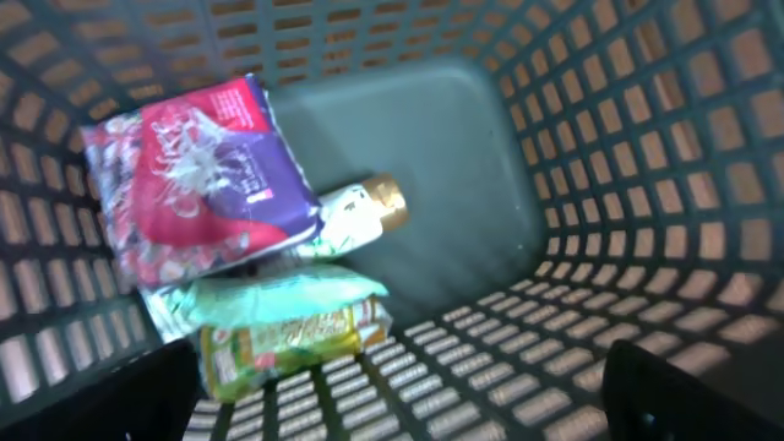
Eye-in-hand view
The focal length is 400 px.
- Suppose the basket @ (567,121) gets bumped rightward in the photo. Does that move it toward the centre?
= no
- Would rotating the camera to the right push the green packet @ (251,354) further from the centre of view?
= yes
